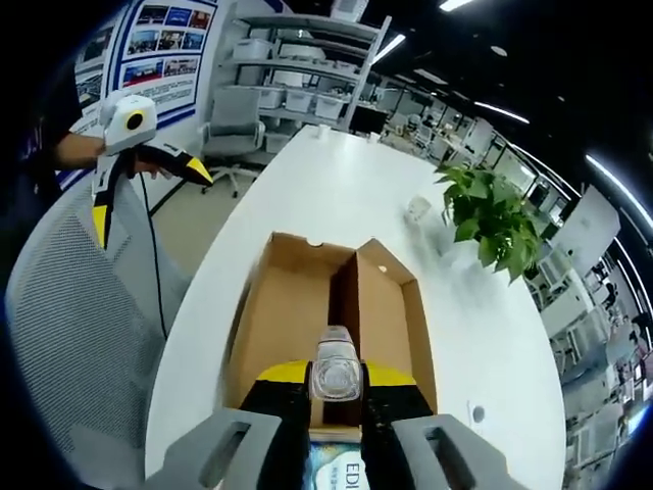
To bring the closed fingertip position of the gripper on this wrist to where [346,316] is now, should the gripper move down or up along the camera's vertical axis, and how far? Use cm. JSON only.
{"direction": "down", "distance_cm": 3.1}

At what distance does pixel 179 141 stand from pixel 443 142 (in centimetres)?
564.5

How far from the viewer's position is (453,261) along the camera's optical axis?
0.59m

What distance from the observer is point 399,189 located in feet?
2.88

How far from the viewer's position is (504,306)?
56.1 centimetres

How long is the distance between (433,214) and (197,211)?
5.634 ft

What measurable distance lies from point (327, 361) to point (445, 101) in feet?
23.19

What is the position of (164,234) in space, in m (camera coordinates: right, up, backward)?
(-1.317, 0.210, -1.243)

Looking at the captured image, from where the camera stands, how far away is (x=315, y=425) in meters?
0.24

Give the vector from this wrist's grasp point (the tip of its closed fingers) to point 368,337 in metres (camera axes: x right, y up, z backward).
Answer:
(0.031, -0.048, -0.153)

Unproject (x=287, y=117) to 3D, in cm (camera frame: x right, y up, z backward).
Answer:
(-50.5, 143.3, -175.9)

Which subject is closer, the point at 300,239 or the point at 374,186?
the point at 300,239

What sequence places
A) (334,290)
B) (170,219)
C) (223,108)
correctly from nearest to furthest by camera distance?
(334,290) → (170,219) → (223,108)

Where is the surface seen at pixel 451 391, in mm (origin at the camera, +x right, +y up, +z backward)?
(224, -257, -328)

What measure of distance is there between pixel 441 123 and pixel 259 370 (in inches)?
272.56

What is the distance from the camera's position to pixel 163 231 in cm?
125.7

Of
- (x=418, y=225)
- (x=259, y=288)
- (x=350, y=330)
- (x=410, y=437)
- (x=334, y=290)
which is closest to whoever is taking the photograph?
(x=410, y=437)

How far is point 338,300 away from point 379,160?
3.181ft

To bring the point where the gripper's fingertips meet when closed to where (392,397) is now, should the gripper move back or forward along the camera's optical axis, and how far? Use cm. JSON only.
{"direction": "back", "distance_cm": 5.6}

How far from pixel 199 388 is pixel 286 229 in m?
0.39

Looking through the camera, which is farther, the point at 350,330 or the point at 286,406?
the point at 350,330

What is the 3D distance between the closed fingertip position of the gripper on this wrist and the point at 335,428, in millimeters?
145

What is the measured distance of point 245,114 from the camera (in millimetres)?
1551

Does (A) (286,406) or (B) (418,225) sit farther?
(B) (418,225)

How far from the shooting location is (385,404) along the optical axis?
0.07m

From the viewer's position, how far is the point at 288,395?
0.07 meters

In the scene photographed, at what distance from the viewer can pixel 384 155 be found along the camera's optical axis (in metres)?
1.20
